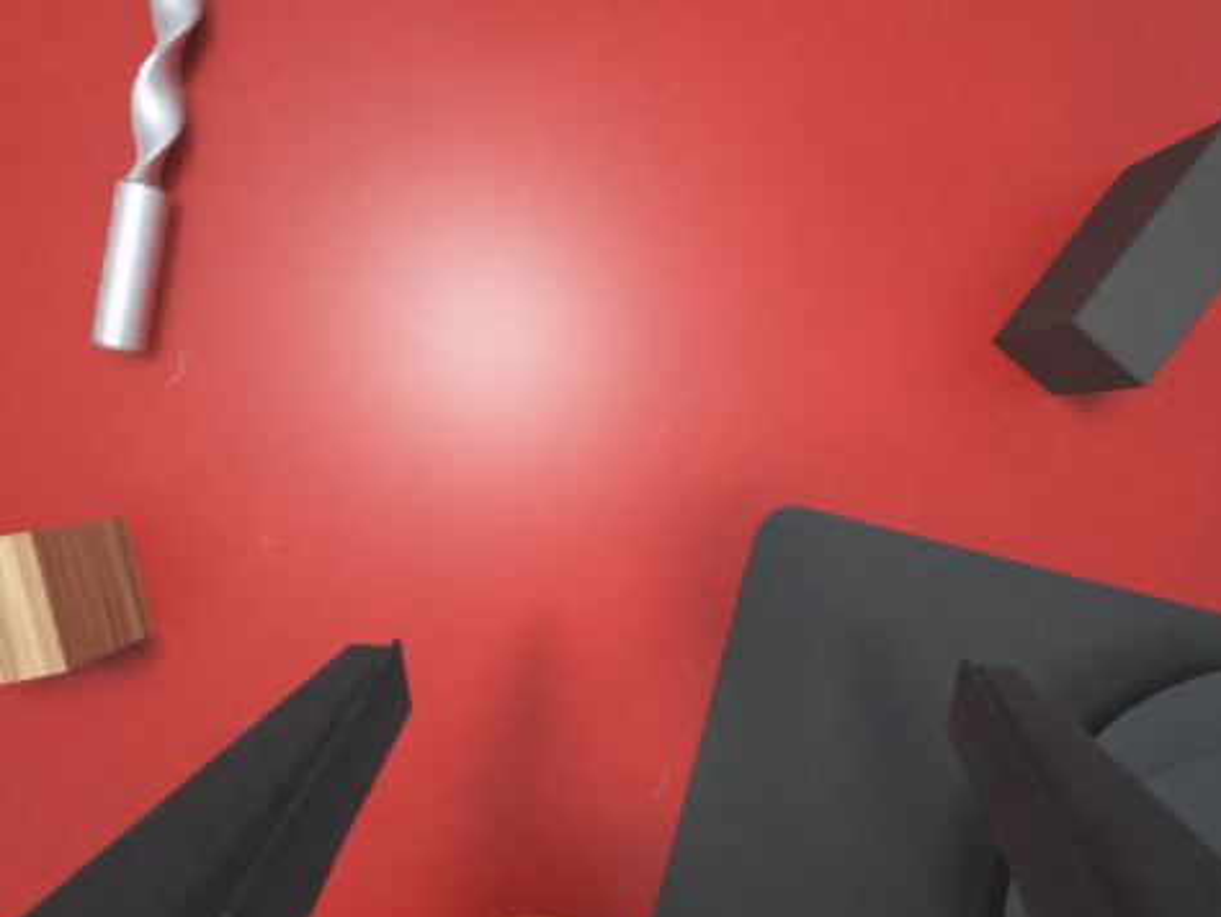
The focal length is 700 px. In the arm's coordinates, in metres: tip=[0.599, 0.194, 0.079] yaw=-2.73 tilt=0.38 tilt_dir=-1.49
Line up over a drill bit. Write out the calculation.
Drill bit: pixel (145, 186)
Going straight down, the gripper lands at: (632, 559)
Error right in the image: about -0.126 m
Error up in the image: about 0.096 m
Image right, in the arm's axes = (cos(yaw), sin(yaw)) = (cos(-2.73), sin(-2.73)) = (-0.916, -0.400)
Image up, in the arm's axes = (-sin(yaw), cos(yaw)) = (0.400, -0.916)
Move = error right * image right + error up * image up = -0.126 * (-0.916, -0.400) + 0.096 * (0.400, -0.916) = (0.154, -0.038) m
Target = tip + move = (0.599, 0.194) + (0.154, -0.038) = (0.753, 0.156) m
Length of the move = sqrt(0.154^2 + (-0.038)^2) = 0.159 m
Lined up before the move (within 0.02 m)? 0.159 >= 0.02, so no
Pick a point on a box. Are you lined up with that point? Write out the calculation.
Box: pixel (1147, 261)
Going straight down, the gripper lands at: (632, 559)
Error right in the image: about 0.125 m
Error up in the image: about 0.083 m
Image right, in the arm's axes = (cos(yaw), sin(yaw)) = (cos(-2.73), sin(-2.73)) = (-0.916, -0.400)
Image up, in the arm's axes = (-sin(yaw), cos(yaw)) = (0.400, -0.916)
Move = error right * image right + error up * image up = 0.125 * (-0.916, -0.400) + 0.083 * (0.400, -0.916) = (-0.081, -0.126) m
Target = tip + move = (0.599, 0.194) + (-0.081, -0.126) = (0.518, 0.068) m
Length of the move = sqrt((-0.081)^2 + (-0.126)^2) = 0.150 m
Lined up (within 0.02 m)? 0.150 >= 0.02, so no
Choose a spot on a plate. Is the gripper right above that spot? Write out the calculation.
Plate: pixel (1219, 784)
Going straight down, the gripper lands at: (632, 559)
Error right in the image: about 0.190 m
Error up in the image: about -0.071 m
Image right, in the arm's axes = (cos(yaw), sin(yaw)) = (cos(-2.73), sin(-2.73)) = (-0.916, -0.400)
Image up, in the arm's axes = (-sin(yaw), cos(yaw)) = (0.400, -0.916)
Move = error right * image right + error up * image up = 0.190 * (-0.916, -0.400) + (-0.071) * (0.400, -0.916) = (-0.202, -0.011) m
Target = tip + move = (0.599, 0.194) + (-0.202, -0.011) = (0.397, 0.183) m
Length of the move = sqrt((-0.202)^2 + (-0.011)^2) = 0.202 m
Lined up (within 0.02 m)? 0.202 >= 0.02, so no
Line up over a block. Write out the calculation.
Block: pixel (68, 598)
Going straight down, the gripper lands at: (632, 559)
Error right in the image: about -0.136 m
Error up in the image: about -0.006 m
Image right, in the arm's axes = (cos(yaw), sin(yaw)) = (cos(-2.73), sin(-2.73)) = (-0.916, -0.400)
Image up, in the arm's axes = (-sin(yaw), cos(yaw)) = (0.400, -0.916)
Move = error right * image right + error up * image up = -0.136 * (-0.916, -0.400) + (-0.006) * (0.400, -0.916) = (0.122, 0.060) m
Target = tip + move = (0.599, 0.194) + (0.122, 0.060) = (0.721, 0.254) m
Length of the move = sqrt(0.122^2 + 0.060^2) = 0.136 m
Lined up before the move (within 0.02 m)? 0.136 >= 0.02, so no
